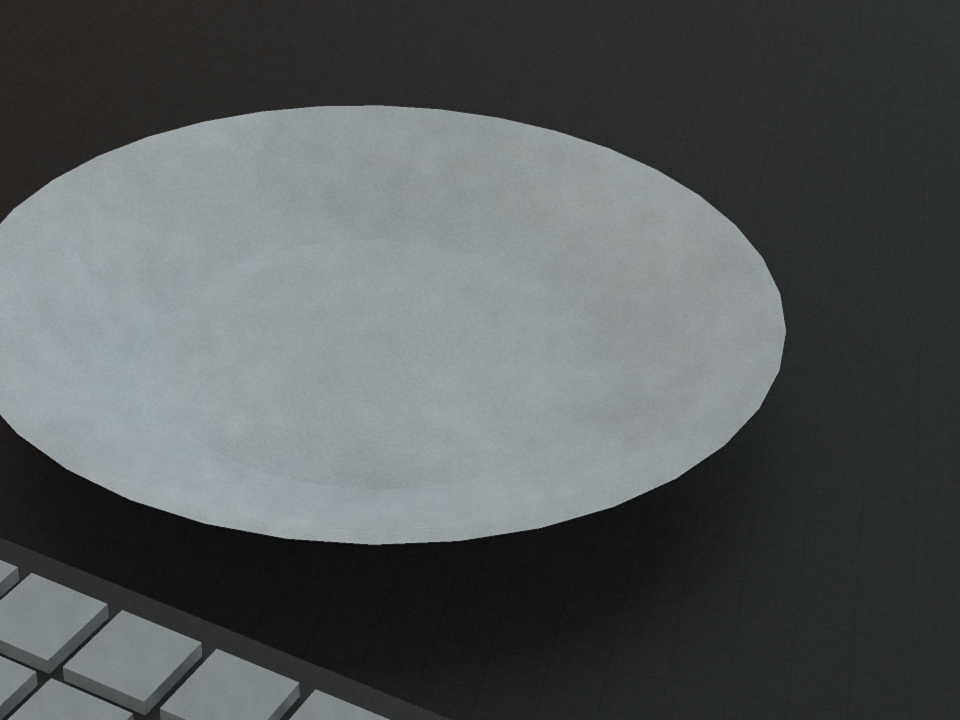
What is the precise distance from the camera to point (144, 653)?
0.305m

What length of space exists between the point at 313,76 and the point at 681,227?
0.479ft

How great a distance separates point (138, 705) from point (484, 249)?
17.6 centimetres

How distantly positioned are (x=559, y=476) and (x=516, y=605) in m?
0.029

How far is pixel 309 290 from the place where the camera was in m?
0.426

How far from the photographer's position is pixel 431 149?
1.512 feet

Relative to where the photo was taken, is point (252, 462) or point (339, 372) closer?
point (252, 462)

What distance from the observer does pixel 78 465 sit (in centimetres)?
34.0

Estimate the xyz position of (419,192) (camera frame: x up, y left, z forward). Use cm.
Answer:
(4.1, 1.5, 45.5)

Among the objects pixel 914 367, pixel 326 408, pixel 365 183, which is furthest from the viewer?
pixel 365 183

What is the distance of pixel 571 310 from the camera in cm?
42.4

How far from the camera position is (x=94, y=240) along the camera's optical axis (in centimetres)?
42.0

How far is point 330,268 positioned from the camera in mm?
435

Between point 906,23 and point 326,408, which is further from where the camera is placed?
point 906,23

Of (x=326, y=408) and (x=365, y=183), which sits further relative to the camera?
(x=365, y=183)

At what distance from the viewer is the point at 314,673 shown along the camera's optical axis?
0.308 meters

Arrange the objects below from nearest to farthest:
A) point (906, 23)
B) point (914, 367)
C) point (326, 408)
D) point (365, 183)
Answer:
point (326, 408), point (914, 367), point (365, 183), point (906, 23)

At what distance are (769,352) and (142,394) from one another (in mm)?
130

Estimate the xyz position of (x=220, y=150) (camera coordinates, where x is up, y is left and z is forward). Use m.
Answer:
(0.051, 0.063, 0.452)

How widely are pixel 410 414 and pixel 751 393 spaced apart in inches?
2.78

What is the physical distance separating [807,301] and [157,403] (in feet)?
0.511

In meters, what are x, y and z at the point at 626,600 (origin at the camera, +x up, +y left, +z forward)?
(-0.045, -0.027, 0.348)

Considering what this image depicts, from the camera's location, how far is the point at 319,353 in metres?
0.405
